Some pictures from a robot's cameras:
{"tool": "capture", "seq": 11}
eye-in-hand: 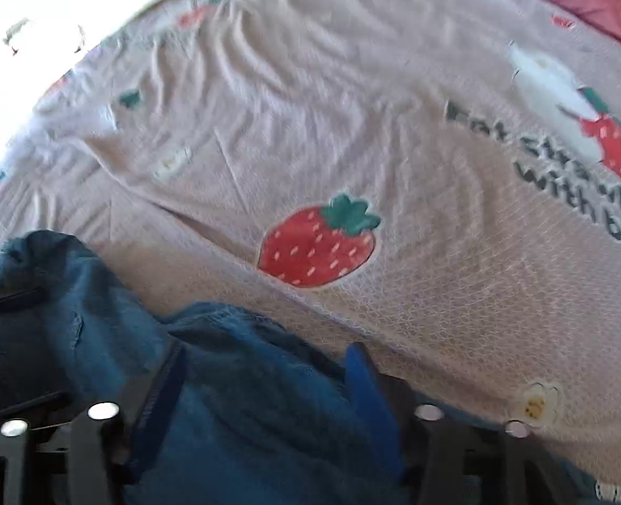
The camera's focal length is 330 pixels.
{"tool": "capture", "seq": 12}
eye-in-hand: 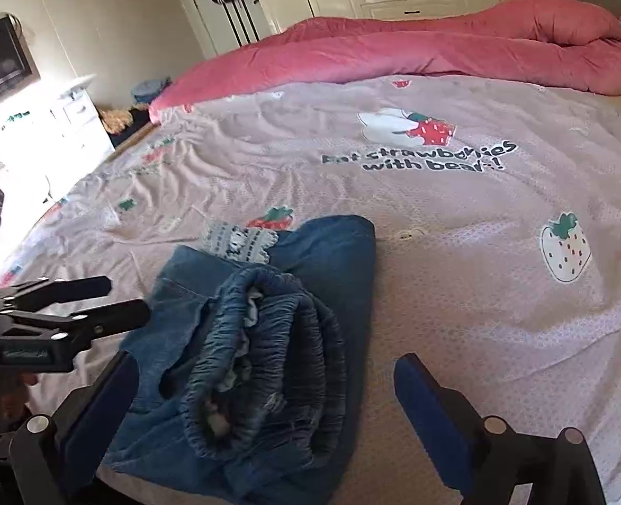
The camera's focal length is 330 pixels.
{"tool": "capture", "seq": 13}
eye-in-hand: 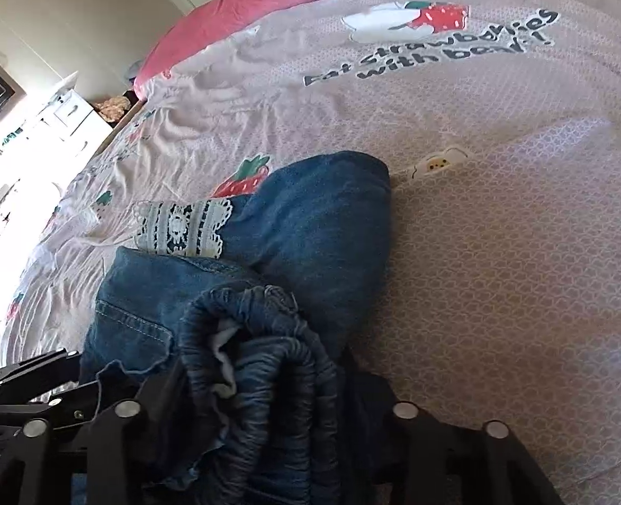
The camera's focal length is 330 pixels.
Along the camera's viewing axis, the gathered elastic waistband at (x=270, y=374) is 8.8 cm out.
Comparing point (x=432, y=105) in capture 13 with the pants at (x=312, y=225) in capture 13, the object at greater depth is point (x=432, y=105) in capture 13.
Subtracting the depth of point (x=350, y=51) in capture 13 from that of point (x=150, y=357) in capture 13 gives -15.8 cm.
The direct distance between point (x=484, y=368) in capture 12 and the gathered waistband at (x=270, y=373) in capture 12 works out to 12.8 cm.
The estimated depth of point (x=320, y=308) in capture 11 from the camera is 16.8 cm.
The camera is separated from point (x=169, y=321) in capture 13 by 13.1 cm.
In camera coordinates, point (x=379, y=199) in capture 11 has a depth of 19.4 cm.
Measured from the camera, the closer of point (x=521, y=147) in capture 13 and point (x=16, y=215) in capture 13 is point (x=521, y=147) in capture 13.
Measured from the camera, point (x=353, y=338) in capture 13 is 12.1 cm away.
